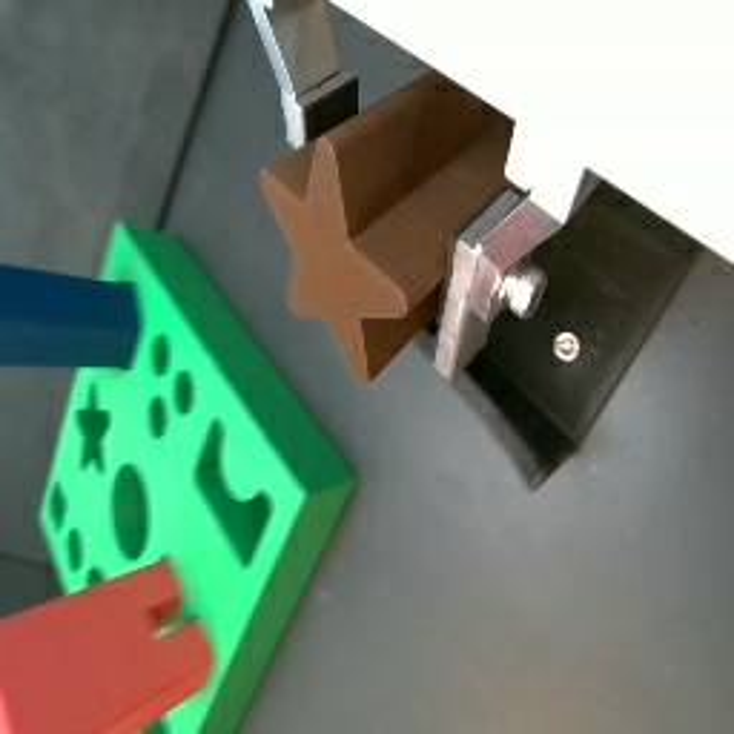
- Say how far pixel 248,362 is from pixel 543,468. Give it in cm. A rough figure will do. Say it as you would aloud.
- Twenty centimetres.
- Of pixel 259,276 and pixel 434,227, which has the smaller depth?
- Pixel 434,227.
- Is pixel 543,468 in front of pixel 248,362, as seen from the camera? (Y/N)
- Y.
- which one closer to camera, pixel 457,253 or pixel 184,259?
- Pixel 457,253.
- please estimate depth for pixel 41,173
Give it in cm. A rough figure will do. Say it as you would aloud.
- Thirty-five centimetres.
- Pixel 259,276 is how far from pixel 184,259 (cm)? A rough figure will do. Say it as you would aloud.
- Seven centimetres.
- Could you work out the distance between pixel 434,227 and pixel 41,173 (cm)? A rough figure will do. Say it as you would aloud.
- Thirty-seven centimetres.
